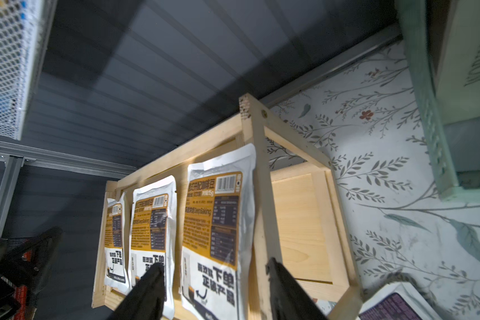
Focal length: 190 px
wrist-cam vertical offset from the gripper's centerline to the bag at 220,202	0.1 cm up.
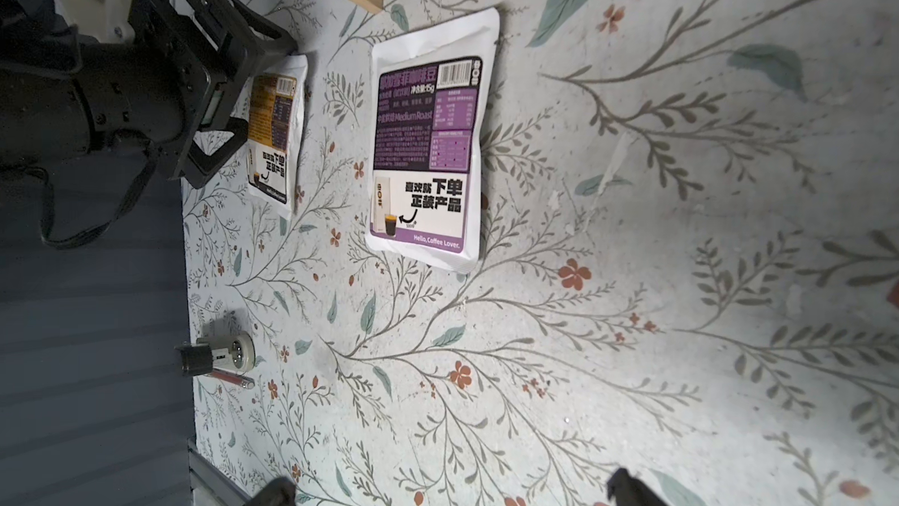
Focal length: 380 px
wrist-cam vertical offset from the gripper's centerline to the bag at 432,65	9.4 cm up.
